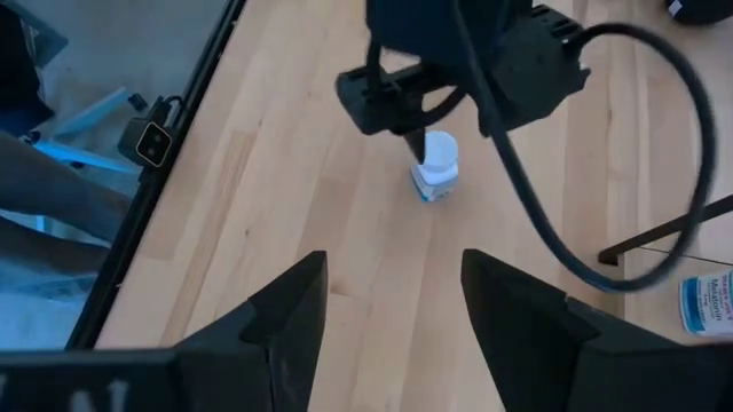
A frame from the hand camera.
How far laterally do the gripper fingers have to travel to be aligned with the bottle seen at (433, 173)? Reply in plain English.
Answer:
Estimate: 5.8 cm to the right.
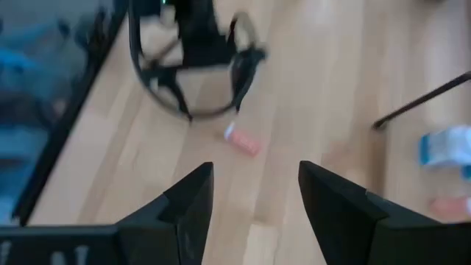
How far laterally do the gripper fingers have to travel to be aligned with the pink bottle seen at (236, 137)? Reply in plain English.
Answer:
Estimate: 0.7 cm to the left.
